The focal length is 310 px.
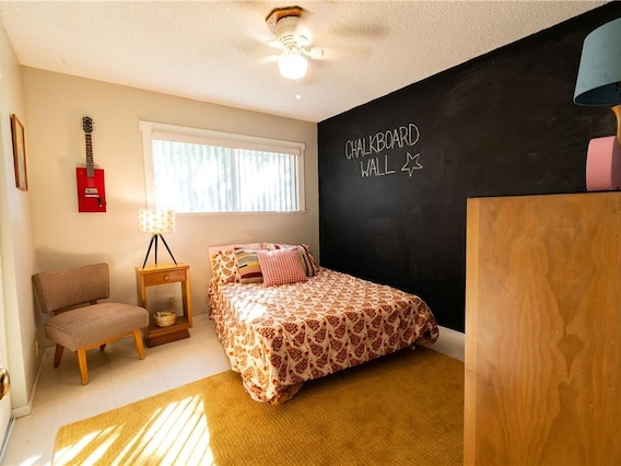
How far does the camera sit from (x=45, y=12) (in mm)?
1914

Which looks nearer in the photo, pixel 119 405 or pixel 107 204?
pixel 119 405

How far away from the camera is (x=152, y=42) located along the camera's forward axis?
2.22 meters

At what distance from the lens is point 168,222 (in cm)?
293

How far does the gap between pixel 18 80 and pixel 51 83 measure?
0.92 feet

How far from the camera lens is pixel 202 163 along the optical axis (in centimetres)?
349

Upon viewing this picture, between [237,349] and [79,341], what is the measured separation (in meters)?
1.07

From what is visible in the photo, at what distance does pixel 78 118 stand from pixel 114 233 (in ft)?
3.46

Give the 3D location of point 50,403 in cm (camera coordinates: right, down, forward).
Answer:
(-165, 109, 204)

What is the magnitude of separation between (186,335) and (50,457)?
4.71 feet

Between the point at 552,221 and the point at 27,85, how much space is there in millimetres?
3652

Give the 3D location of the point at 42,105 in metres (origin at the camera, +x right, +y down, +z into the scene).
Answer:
(-2.24, -1.07, 2.68)

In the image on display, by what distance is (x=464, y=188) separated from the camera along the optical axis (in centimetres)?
271

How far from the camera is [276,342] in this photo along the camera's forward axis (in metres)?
1.95

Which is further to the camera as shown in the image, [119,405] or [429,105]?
[429,105]

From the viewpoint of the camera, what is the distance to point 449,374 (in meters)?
2.25

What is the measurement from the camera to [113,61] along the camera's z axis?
2.53m

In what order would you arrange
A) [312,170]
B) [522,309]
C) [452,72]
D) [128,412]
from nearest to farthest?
[522,309] → [128,412] → [452,72] → [312,170]

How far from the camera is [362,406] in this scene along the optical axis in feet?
6.34

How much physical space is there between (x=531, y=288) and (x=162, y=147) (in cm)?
338

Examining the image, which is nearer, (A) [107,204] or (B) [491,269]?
(B) [491,269]

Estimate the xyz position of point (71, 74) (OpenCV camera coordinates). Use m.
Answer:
(-2.07, -1.37, 2.77)

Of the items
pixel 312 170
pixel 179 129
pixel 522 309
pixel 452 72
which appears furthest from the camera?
pixel 312 170
